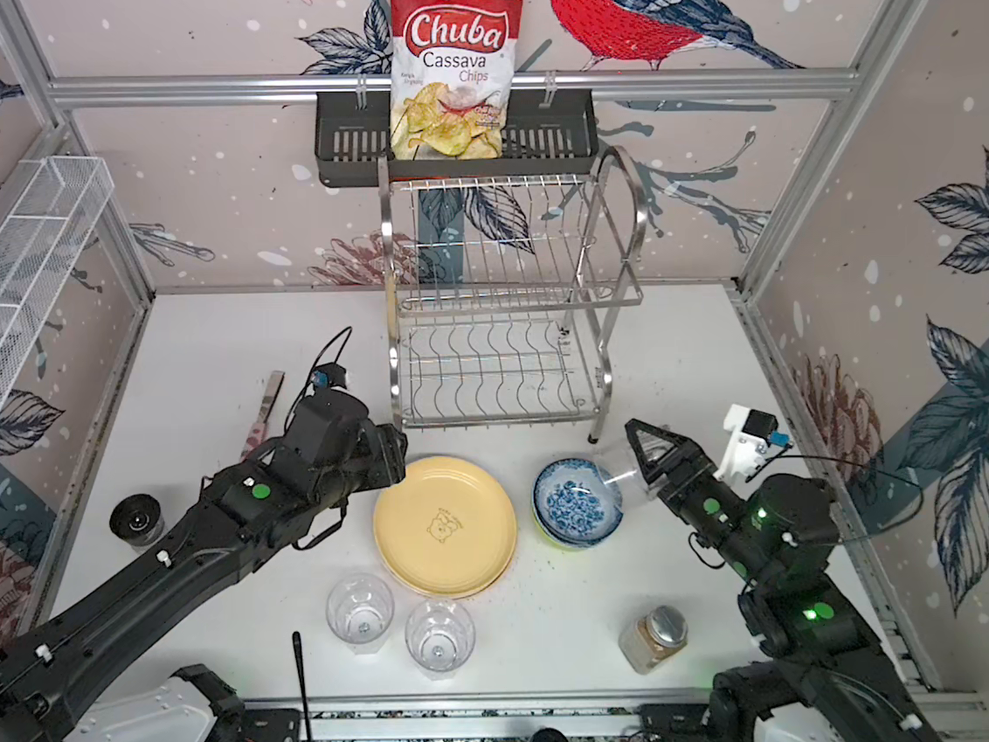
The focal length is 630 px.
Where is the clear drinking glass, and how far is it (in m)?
(361, 610), 0.845 m
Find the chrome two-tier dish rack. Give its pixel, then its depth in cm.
(507, 316), 111.9 cm
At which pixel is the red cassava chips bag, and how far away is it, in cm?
(454, 36), 84.2 cm
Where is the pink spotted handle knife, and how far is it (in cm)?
(273, 387), 107.7 cm
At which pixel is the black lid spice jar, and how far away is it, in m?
(128, 514), 0.816 m
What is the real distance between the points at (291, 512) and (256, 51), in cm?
69.7
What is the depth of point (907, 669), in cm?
81.1
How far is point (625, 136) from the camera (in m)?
1.041
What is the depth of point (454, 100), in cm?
88.1
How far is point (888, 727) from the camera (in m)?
0.495
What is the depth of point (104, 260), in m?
1.168
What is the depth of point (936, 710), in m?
0.791
